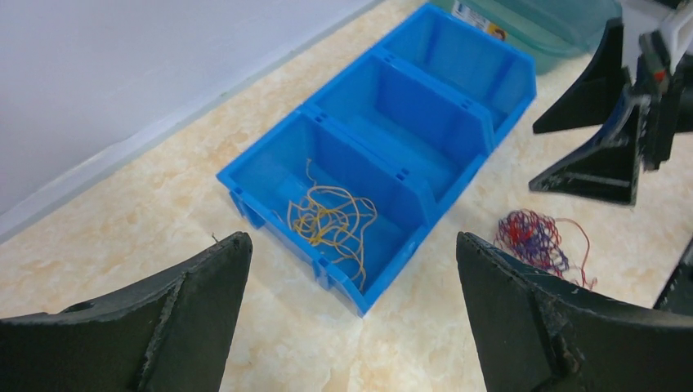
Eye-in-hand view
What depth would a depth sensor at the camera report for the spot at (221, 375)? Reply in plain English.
The spot at (221, 375) sits about 11.8 centimetres away.
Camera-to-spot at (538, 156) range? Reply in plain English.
It's roughly 59.2 centimetres from the lens.
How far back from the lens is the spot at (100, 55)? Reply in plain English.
Around 46.4 centimetres.
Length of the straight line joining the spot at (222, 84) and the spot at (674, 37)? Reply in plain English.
That's roughly 61.3 centimetres.
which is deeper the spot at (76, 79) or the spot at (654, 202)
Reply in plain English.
The spot at (654, 202) lies farther out.
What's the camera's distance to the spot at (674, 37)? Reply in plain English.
The spot at (674, 37) sits about 23.6 centimetres away.
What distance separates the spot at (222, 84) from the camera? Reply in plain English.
Somewhere near 63.8 centimetres.
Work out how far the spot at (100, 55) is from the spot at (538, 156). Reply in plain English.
~67.3 centimetres
